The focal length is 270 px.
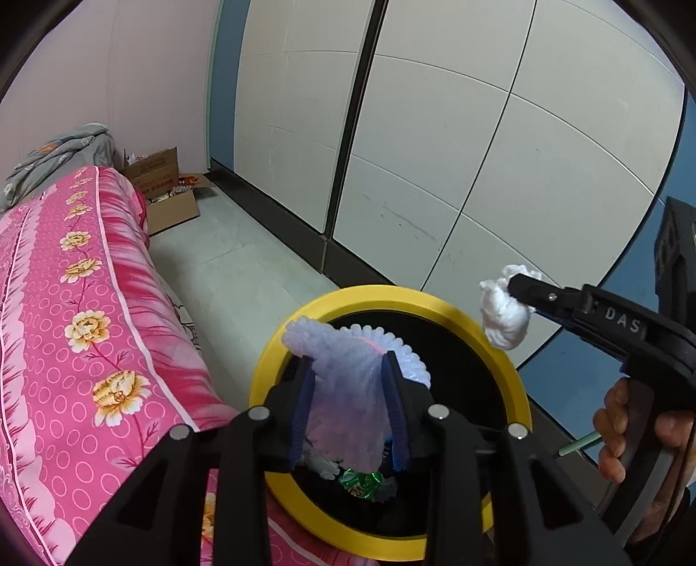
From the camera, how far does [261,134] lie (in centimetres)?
92.3

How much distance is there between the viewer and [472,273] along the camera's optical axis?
24.30 inches

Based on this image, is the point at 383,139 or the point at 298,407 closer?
the point at 298,407

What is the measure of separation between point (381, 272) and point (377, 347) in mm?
714

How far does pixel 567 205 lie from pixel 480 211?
20.9 cm

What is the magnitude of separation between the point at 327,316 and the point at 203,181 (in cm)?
143.2

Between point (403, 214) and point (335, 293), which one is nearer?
point (335, 293)

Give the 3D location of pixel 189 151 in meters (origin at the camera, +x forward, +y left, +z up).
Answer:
(1.243, 0.964, 0.882)

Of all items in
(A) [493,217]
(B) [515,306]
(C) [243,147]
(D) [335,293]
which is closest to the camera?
(B) [515,306]

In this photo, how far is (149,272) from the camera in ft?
0.88

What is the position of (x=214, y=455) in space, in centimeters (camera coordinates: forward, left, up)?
(6.3, 4.0, -4.8)

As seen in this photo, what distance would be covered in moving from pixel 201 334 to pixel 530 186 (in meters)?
1.00

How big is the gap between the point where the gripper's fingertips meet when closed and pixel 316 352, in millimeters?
17

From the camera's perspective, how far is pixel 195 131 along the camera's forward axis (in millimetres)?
1184

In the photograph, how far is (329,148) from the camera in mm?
739

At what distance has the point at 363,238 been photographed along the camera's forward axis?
0.83 metres

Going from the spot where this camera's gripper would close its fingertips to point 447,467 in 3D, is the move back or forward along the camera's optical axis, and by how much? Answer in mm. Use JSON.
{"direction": "back", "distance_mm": 76}

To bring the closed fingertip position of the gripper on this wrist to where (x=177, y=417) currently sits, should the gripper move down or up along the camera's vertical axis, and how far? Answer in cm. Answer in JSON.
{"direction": "down", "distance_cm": 4.6}

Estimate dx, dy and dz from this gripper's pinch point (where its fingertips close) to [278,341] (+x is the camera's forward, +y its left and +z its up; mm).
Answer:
(90, 59, -4)

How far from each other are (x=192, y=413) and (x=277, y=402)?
0.12 m

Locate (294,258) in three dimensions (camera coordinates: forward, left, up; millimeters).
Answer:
(1130, 232, 164)

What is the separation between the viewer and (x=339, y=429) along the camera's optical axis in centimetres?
11.3

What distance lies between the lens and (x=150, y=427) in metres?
0.12

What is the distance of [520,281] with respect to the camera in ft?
0.51

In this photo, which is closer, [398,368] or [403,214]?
[398,368]

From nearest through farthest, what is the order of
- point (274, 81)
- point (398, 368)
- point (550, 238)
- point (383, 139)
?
point (398, 368) < point (550, 238) < point (383, 139) < point (274, 81)

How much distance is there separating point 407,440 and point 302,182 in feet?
3.17
